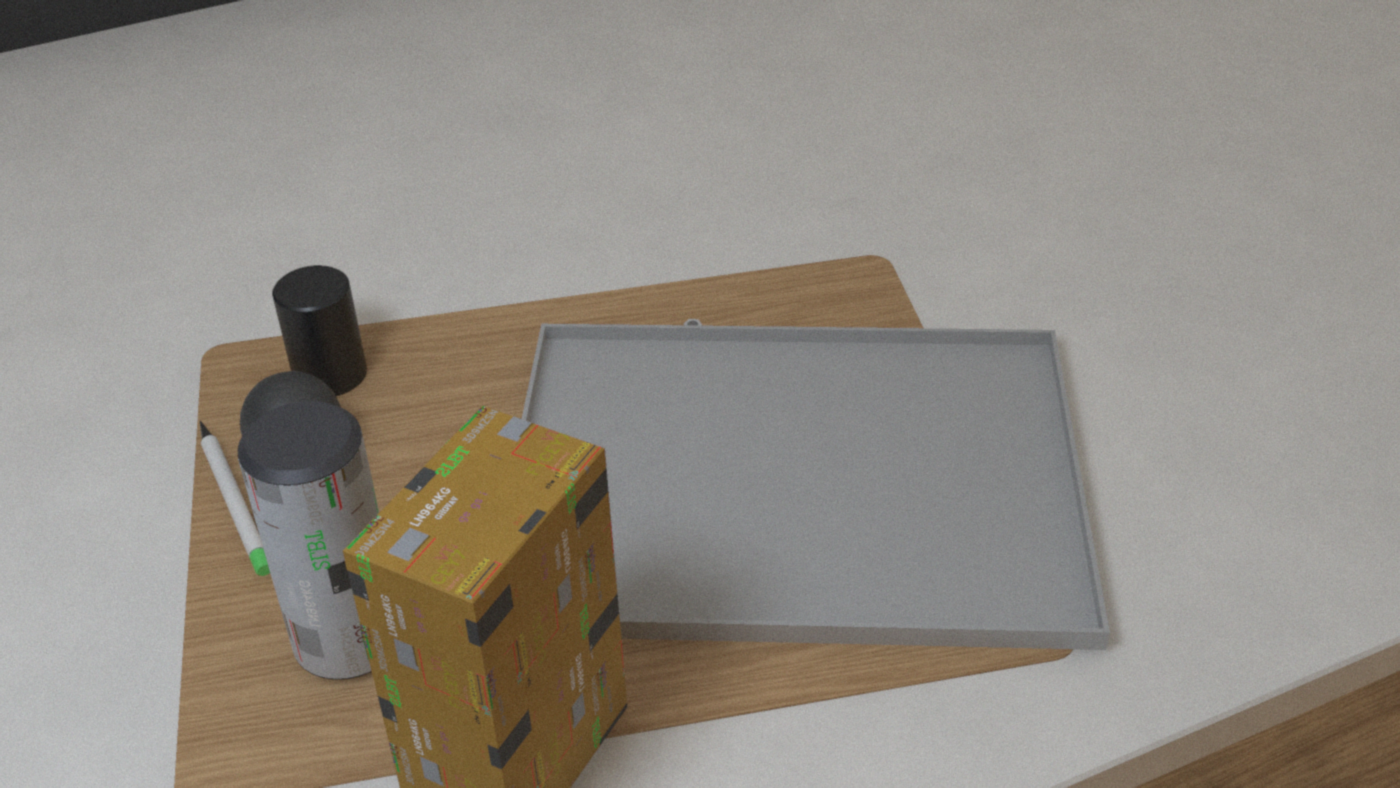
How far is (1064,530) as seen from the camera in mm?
825

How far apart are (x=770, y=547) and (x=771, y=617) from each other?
0.05 metres

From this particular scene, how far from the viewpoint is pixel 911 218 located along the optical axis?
41.33 inches

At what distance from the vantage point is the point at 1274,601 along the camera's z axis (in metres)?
0.79

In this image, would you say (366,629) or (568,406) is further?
(568,406)

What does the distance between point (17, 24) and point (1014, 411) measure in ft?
2.73

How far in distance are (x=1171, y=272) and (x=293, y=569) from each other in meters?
0.57

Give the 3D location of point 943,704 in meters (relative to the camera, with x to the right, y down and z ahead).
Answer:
(0.112, 0.143, 0.748)

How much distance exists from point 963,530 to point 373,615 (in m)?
0.33

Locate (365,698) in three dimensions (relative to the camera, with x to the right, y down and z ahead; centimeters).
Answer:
(-15.6, 14.2, 75.8)

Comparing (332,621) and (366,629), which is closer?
(366,629)

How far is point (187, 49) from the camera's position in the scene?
125.1 cm

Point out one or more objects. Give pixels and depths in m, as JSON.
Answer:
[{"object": "pen", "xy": [234, 501], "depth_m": 0.849}, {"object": "can", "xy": [312, 525], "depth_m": 0.697}]

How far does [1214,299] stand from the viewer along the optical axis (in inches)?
38.42

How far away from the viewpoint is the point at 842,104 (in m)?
1.16

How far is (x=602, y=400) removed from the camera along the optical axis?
91.3cm

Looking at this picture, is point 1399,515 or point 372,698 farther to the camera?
point 1399,515

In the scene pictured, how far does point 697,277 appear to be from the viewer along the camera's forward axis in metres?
1.01
